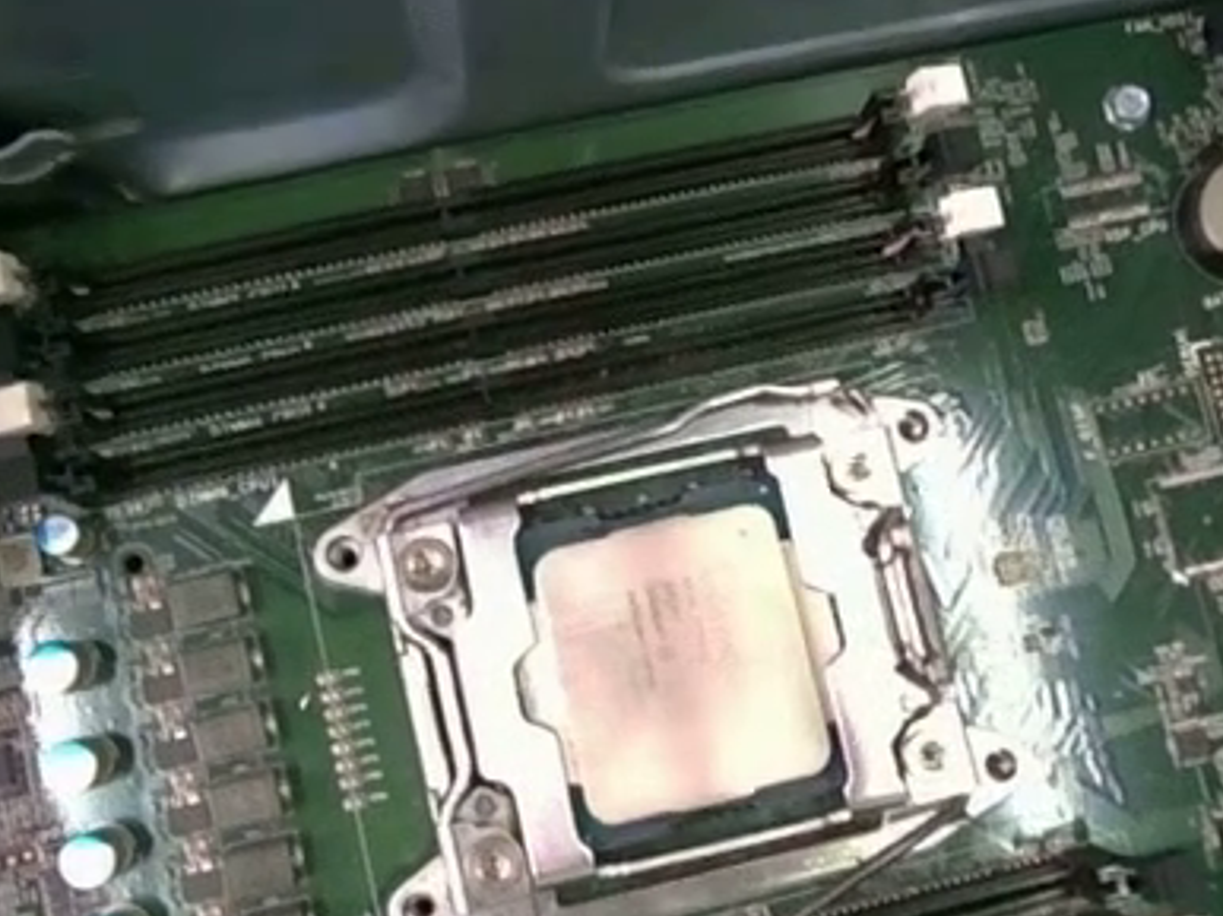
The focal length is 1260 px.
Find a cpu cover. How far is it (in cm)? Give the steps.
Location: (483, 736)
Endpoints: (417, 729), (933, 600)
Size in the image = sqrt((933 - 417)**2 + (729 - 600)**2) = 532 px
Real size ~ 8.3 cm
Distance from the camera = focal length * real size / size in the image = 1260 * 8.3 / 532 = 19.7 cm
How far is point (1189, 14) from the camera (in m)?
0.221
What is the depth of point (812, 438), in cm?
20.0
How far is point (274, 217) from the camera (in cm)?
20.3
